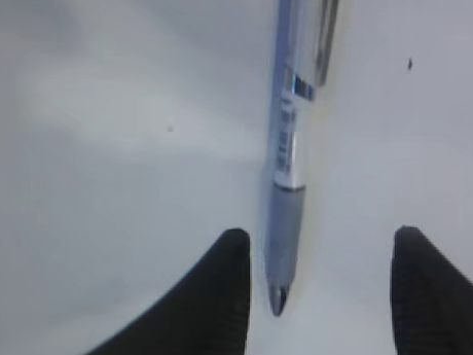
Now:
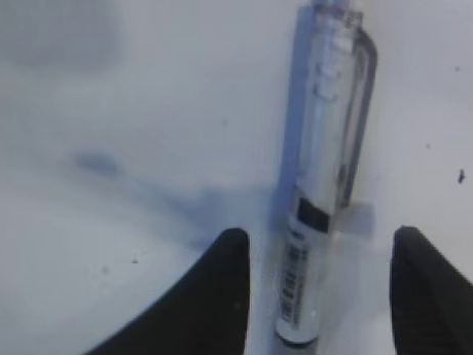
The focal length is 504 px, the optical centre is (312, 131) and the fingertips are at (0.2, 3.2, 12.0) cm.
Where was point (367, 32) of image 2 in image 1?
out of view
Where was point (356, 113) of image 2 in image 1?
[328, 10]
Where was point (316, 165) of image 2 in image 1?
[300, 46]
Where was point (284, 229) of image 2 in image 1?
[277, 99]
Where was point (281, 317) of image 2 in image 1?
[277, 168]
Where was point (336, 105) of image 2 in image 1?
out of view
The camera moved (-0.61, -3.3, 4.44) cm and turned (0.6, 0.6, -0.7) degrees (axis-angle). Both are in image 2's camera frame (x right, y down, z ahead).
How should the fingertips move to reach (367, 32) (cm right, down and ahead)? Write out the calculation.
Same point in image 1: out of view, so can't triangulate
Depth ≈ 11.3 cm
Right of the camera = (x − centre x) × depth ÷ focal length = (367 − 312) × 11.3 ÷ 504 = 1.2 cm
Down from the camera = (y − centre y) × depth ÷ focal length = (32 − 131) × 11.3 ÷ 504 = -2.2 cm
From the fingertips = (right, down, depth) − fingertips = (1.2, -2.2, 11.3) − (0.2, 3.2, 12.0) = (1.0, -5.4, -0.7) cm
Between the fingers? no
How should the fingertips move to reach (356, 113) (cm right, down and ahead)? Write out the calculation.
Same point in image 1: (328, 10)
Lens distortion: small
Corrected for the turn = (328, 10) rotated by (-0.6, -0.6, 0.7) degrees = (324, 16)
Shift in y = 16 − 113 = -97 px
Pixels from centre = 16 − 131 = -115 px
Depth = (focal length × move down − pixels from centre × move ahead) ÷ shift = (504 × (-3.3) − (-115) × 4.44) ÷ (-97) = (-1663.2 − (-510.6)) ÷ (-97) = -1152.6 ÷ (-97) = 11.9 cm
Right of the camera = (x − centre x) × depth ÷ focal length = (356 − 312) × 11.9 ÷ 504 = 1.0 cm
Down from the camera = (y − centre y) × depth ÷ focal length = (113 − 131) × 11.9 ÷ 504 = -0.4 cm
From the fingertips = (right, down, depth) − fingertips = (1.0, -0.4, 11.9) − (0.2, 3.2, 12.0) = (0.8, -3.6, -0.1) cm
Between the fingers? no
